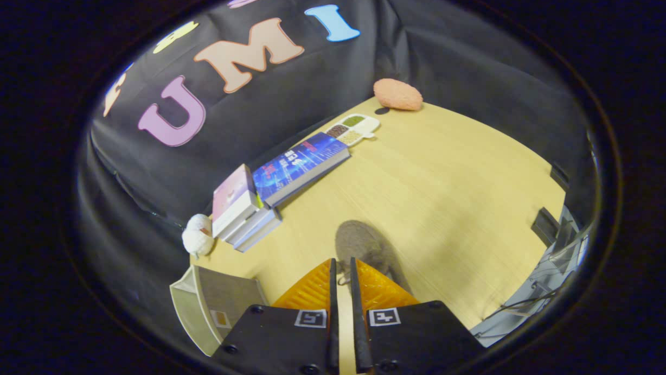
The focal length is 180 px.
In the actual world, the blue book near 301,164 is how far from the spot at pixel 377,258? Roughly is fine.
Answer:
360 millimeters
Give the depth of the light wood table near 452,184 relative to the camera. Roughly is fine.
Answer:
324 millimeters
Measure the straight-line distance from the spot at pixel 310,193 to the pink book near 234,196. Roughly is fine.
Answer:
230 millimeters
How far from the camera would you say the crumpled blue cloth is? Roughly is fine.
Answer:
I don't see a crumpled blue cloth.
